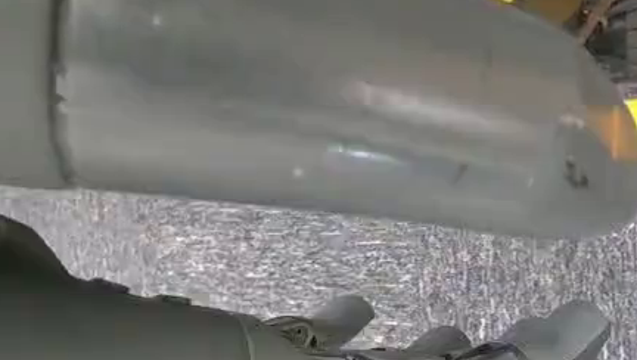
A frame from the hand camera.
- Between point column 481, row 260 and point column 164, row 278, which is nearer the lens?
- point column 481, row 260
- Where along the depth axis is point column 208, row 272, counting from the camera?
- ~37.5 inches
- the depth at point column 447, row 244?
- ~27.4 inches
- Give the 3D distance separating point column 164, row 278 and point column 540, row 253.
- ~23.9 inches
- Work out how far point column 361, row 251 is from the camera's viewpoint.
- ~30.5 inches
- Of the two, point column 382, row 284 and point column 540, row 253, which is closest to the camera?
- point column 540, row 253
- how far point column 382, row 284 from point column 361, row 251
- ~2.0 inches
